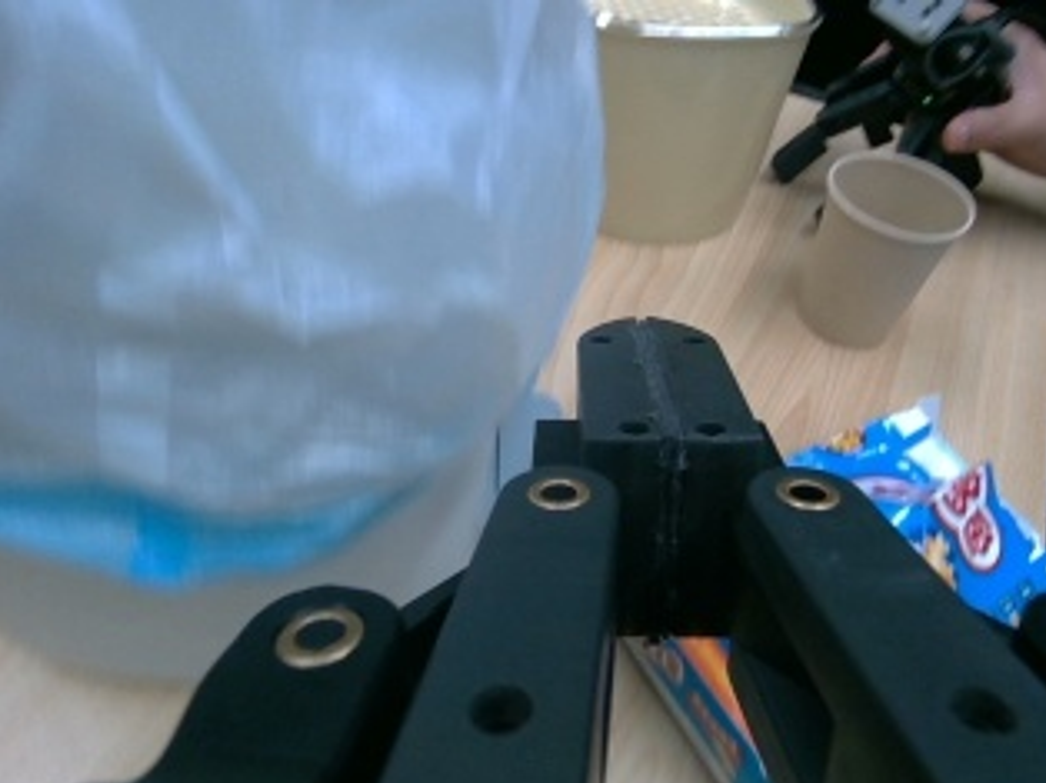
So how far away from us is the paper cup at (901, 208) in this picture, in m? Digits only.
0.391
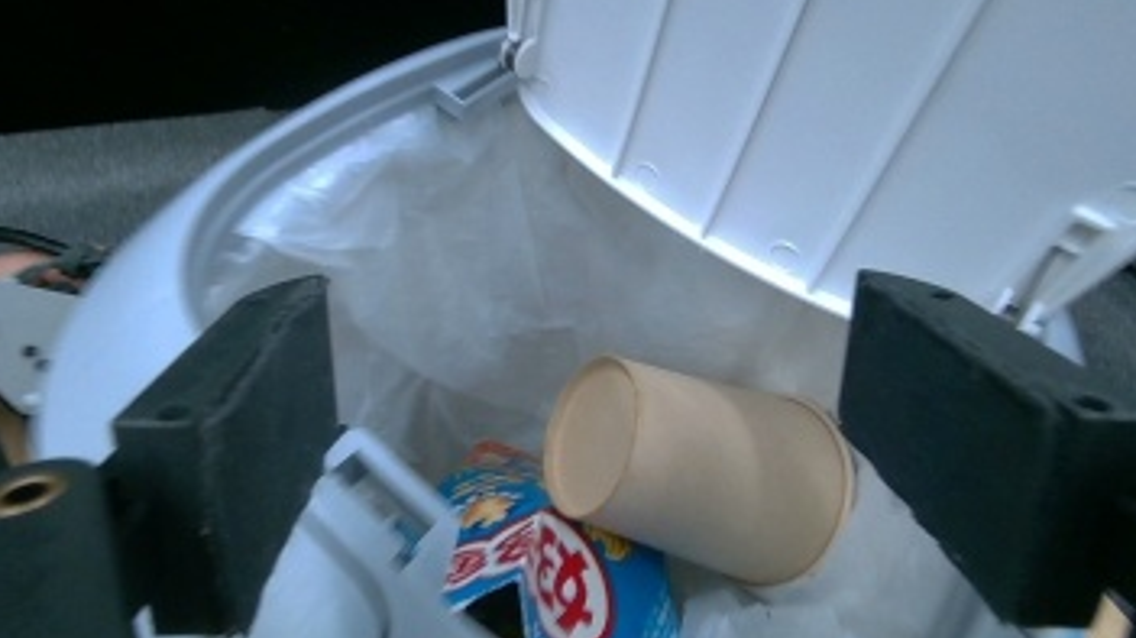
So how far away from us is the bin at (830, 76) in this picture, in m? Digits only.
0.162
